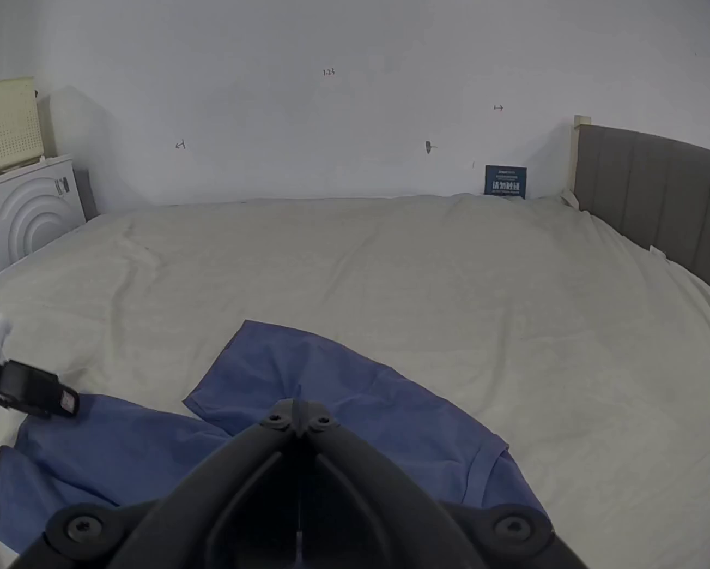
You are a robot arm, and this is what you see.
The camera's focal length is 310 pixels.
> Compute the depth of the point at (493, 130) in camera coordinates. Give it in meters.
0.978
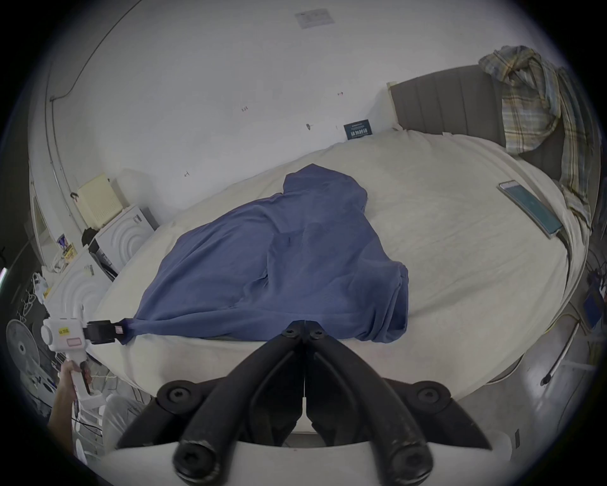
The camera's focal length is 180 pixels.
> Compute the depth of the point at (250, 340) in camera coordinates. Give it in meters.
0.189
